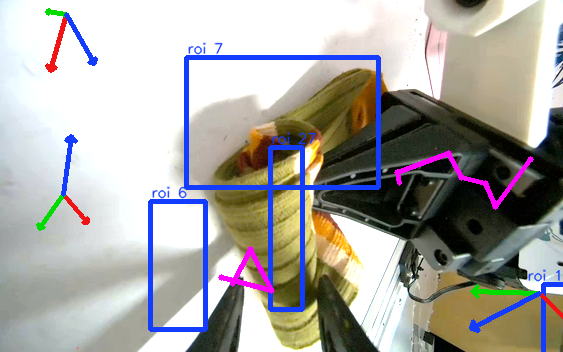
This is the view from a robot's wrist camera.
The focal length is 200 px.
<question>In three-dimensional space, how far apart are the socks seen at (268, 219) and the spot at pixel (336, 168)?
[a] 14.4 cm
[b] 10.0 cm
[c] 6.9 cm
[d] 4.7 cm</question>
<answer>d</answer>
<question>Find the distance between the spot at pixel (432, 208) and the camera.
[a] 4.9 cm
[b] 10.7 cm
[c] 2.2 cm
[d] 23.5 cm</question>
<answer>b</answer>
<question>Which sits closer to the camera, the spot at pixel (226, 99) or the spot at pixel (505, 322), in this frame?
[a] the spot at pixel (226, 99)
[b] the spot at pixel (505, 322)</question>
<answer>a</answer>
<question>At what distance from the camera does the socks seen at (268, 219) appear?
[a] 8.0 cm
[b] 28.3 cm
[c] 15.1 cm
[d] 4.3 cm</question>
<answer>a</answer>
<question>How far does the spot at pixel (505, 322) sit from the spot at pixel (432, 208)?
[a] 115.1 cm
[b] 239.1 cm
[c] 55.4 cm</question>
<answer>a</answer>
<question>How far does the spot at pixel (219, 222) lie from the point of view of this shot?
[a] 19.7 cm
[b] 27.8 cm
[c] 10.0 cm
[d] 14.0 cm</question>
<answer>c</answer>
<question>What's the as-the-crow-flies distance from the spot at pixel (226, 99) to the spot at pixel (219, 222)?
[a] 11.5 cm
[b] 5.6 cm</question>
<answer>b</answer>
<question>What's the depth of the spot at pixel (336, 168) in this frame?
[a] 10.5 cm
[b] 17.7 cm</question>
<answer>a</answer>
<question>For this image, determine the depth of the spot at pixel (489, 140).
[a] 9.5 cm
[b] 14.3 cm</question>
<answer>a</answer>
